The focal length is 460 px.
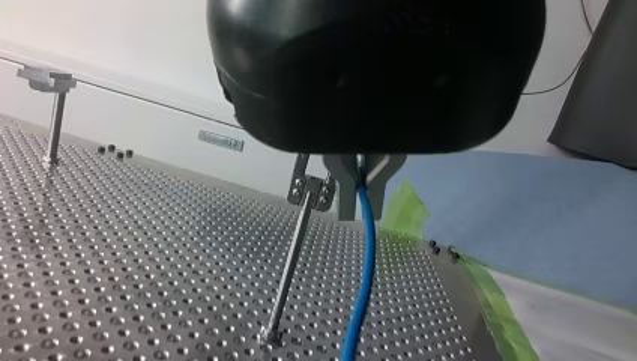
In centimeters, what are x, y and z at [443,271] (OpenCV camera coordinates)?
(16.0, 10.2, 60.7)

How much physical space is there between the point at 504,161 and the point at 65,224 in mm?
982

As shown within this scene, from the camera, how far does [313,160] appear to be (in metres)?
1.166

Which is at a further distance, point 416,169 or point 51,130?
point 416,169

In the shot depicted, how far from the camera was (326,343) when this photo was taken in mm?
353

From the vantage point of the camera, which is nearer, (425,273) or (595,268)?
(425,273)

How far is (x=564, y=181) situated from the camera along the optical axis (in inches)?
41.79

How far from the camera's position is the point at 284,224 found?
0.603m

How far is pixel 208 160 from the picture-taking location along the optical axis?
1188mm

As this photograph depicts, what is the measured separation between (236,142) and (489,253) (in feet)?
2.184

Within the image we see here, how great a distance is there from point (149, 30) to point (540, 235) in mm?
1208

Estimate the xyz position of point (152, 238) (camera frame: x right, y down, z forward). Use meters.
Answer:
(-0.168, 0.043, 0.449)

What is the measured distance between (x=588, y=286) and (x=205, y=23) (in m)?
1.204

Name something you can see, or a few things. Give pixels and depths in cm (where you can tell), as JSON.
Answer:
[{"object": "blue cable", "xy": [368, 271]}, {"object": "thin post", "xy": [290, 277], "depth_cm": 33.3}]

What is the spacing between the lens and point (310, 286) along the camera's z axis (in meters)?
0.448

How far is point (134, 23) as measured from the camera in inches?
54.17

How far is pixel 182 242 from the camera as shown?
0.458m
